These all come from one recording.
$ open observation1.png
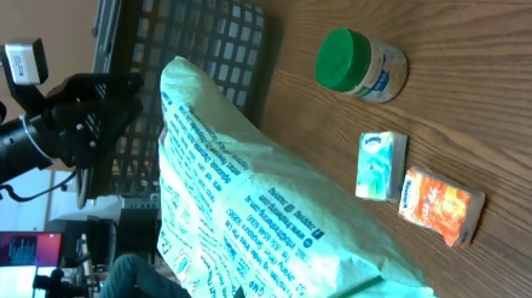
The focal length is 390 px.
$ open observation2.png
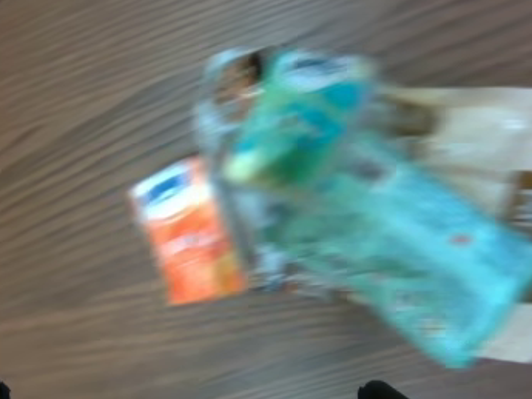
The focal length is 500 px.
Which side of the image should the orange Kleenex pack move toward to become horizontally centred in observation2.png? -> right
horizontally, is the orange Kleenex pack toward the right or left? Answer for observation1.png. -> right
